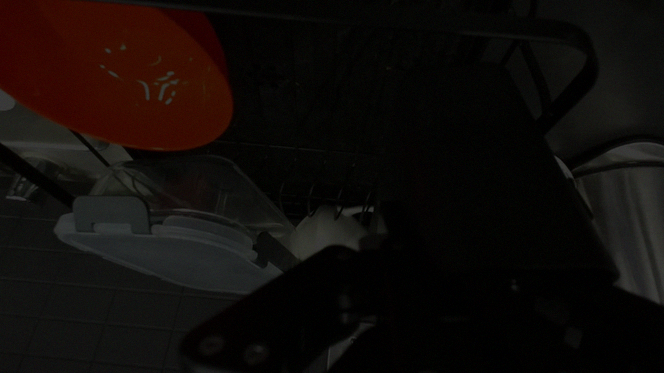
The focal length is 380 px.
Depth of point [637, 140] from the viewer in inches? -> approximately 14.2 inches
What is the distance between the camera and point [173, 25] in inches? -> approximately 6.6 inches
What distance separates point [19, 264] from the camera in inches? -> approximately 22.6 inches
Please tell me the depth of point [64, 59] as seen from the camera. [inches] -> approximately 9.4 inches
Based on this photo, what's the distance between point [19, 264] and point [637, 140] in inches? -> approximately 31.7 inches
